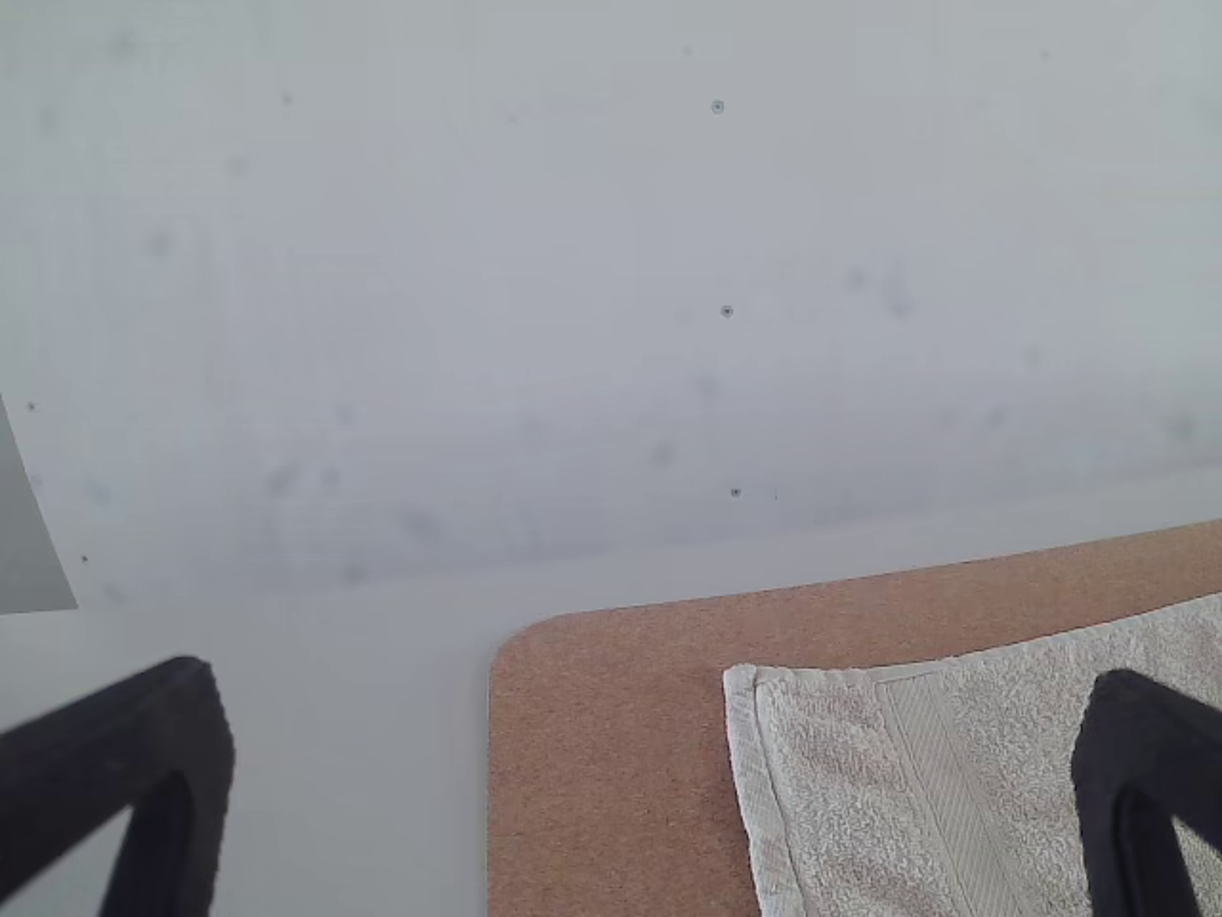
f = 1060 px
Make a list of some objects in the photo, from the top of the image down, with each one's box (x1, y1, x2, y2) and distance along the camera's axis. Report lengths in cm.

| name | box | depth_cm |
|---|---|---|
| brown board | [487, 522, 1222, 917] | 37.1 |
| white towel | [724, 596, 1222, 917] | 35.6 |

